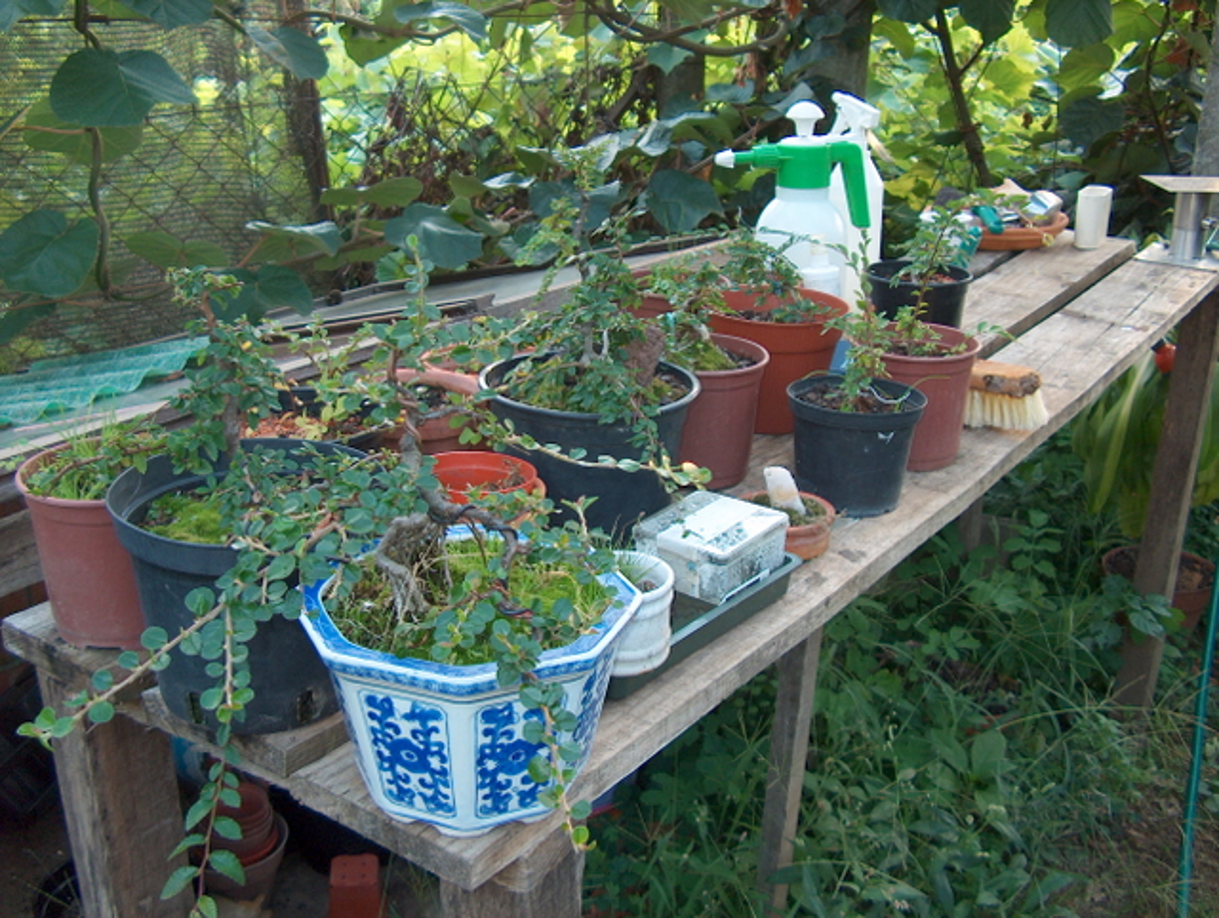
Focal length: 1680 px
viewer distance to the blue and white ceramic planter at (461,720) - 1.27 metres
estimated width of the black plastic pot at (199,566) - 0.25 metres
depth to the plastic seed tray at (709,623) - 1.55 metres
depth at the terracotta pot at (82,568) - 1.52 metres
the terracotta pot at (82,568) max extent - 0.19 metres
